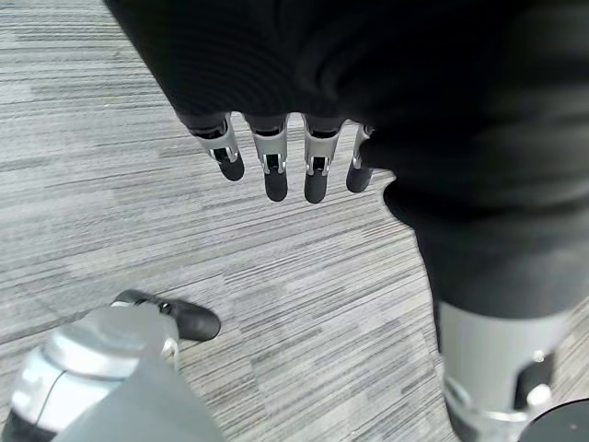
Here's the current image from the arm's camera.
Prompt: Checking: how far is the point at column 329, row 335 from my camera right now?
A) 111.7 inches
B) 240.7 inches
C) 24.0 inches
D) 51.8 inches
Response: C

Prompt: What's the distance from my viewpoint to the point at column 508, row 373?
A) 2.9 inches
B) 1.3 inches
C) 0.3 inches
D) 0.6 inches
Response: A

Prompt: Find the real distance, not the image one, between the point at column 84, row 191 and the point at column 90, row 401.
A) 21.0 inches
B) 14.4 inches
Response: B

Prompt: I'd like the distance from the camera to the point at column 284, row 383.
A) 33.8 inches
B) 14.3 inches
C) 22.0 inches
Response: C

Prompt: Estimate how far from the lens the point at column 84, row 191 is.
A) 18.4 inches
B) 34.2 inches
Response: A

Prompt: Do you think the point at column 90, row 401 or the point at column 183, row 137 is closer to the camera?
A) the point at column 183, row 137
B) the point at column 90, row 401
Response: B

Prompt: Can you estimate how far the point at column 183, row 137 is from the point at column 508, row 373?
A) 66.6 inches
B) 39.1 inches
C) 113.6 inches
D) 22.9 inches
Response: D

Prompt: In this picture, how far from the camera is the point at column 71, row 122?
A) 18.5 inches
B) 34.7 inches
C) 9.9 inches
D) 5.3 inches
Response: A

